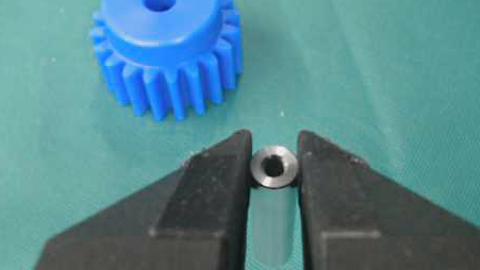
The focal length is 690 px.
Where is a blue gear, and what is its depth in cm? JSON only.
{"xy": [165, 34], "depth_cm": 27.7}
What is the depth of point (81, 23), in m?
0.339
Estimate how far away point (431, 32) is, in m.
0.332
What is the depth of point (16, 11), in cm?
34.5
